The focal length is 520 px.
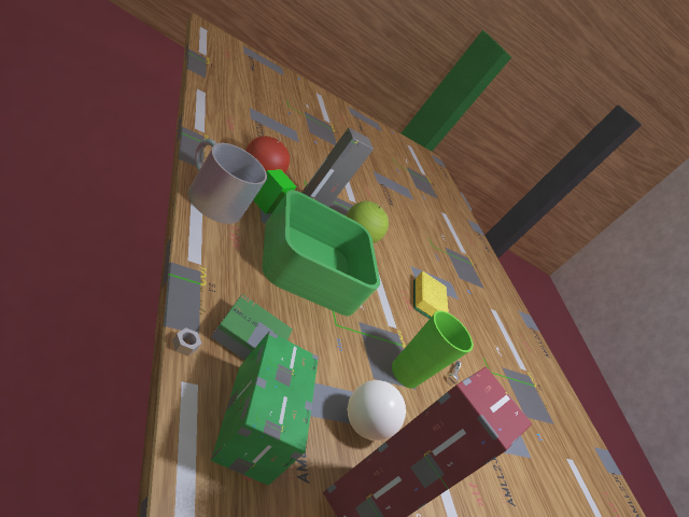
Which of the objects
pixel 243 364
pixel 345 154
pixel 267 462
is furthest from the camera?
pixel 345 154

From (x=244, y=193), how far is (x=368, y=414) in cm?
36.1

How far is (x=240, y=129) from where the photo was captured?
1034mm

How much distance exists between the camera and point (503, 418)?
18.04 inches

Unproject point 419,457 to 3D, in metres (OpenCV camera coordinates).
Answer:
(0.070, 0.185, 0.480)

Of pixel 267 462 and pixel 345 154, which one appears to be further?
pixel 345 154

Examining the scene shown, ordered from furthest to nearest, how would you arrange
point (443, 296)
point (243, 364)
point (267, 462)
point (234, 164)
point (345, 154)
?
point (443, 296) → point (345, 154) → point (234, 164) → point (243, 364) → point (267, 462)

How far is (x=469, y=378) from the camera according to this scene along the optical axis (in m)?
0.471

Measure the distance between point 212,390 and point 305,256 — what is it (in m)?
0.236

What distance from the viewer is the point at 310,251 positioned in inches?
34.27

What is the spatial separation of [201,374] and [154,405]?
0.064 m

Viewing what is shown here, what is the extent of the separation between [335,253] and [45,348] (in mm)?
909

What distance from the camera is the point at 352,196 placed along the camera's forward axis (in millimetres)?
1129

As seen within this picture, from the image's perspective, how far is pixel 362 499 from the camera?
52.5 centimetres

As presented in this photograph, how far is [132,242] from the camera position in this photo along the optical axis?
1.786m

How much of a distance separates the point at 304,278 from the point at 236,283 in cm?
9.9

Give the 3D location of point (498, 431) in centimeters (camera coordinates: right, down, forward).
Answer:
(13.2, 14.7, 44.0)

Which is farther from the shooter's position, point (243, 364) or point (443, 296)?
point (443, 296)

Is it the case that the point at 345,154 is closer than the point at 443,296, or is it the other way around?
the point at 345,154

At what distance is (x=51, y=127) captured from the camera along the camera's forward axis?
1.947m

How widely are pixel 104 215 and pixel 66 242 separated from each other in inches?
8.17

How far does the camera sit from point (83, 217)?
1.734 metres

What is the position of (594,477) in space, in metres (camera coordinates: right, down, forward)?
(0.443, 0.388, 0.914)
